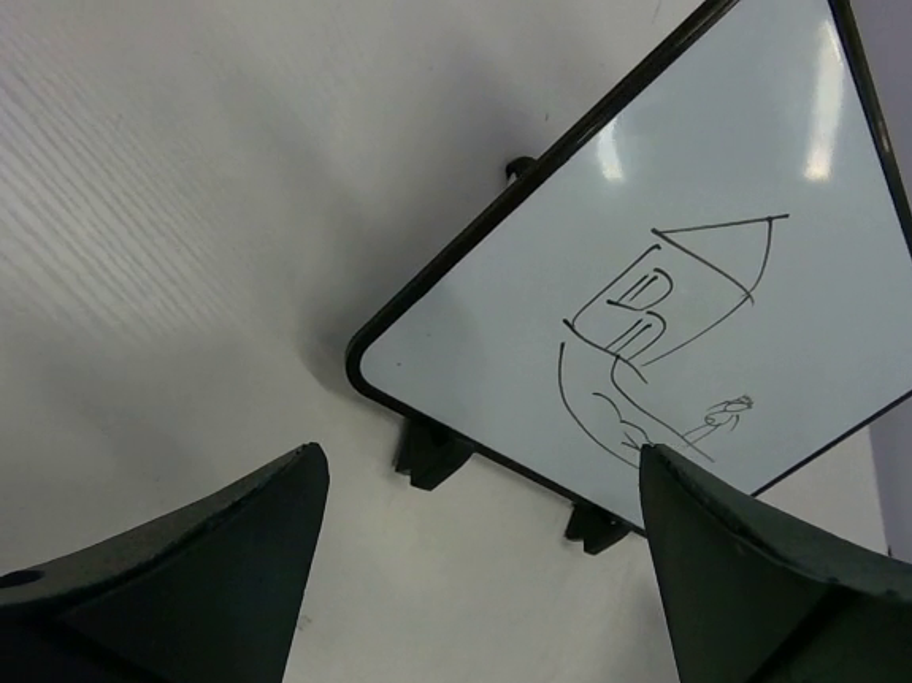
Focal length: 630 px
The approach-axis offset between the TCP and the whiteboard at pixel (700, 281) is 12 centimetres.
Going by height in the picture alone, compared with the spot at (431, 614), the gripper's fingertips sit higher.
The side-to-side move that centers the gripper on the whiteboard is 8 centimetres right.
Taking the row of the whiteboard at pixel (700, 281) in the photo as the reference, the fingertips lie below it.
